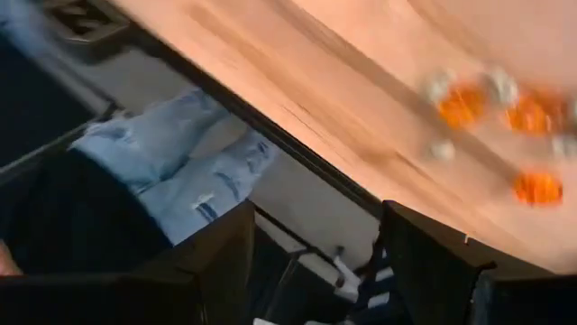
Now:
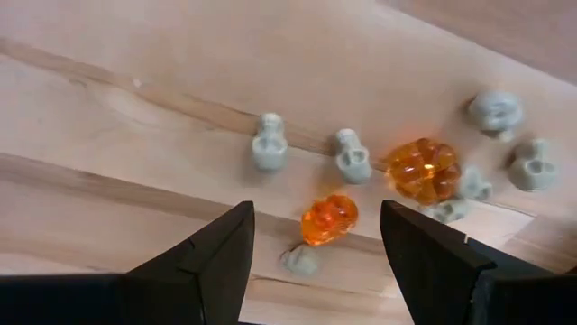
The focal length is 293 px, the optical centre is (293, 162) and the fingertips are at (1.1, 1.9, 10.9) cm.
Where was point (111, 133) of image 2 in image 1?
[375, 17]
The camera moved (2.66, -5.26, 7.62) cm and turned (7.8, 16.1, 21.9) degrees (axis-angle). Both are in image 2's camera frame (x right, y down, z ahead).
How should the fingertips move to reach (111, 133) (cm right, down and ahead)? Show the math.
Match in image 1: (375, 17)
Lens distortion: small
With the camera's turn undone = (375, 17) rotated by (-7.8, -16.1, -21.9) degrees = (242, 61)
Shift in x = 242 − 111 = 131 px
Pixels from centre = 242 − 293 = -51 px
Depth = (focal length × move right − pixels from centre × move ahead) / shift = (293 × 2.66 − (-51) × 7.62) / 131 = (779.38 − (-388.62)) / 131 = 1168 / 131 = 8.9 cm
Right of the camera = (x − centre x) × depth / focal length = (111 − 293) × 8.9 / 293 = -5.5 cm
Down from the camera = (y − centre y) × depth / focal length = (133 − 162) × 8.9 / 293 = -0.9 cm
Offset = (right, down, depth) − fingertips = (-5.5, -0.9, 8.9) − (1.1, 1.9, 10.9) = (-6.6, -2.8, -2.0) cm
Between the fingers? no
